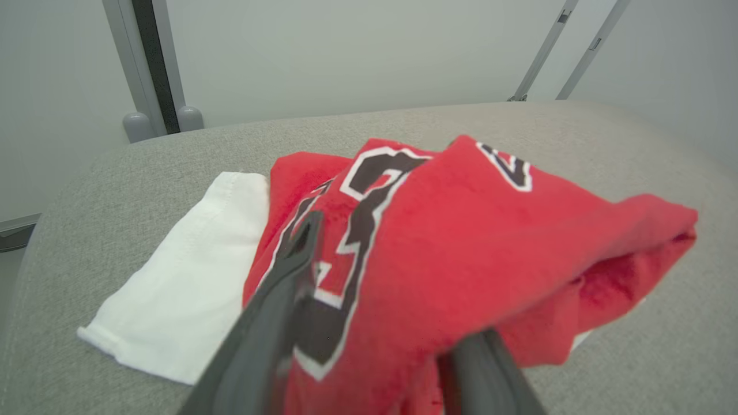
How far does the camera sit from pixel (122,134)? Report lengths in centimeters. The depth is 45.8 cm.
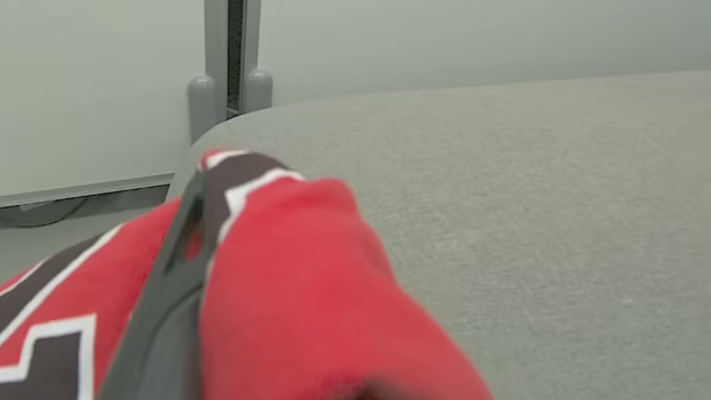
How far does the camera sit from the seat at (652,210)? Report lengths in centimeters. The depth is 40.7 cm.
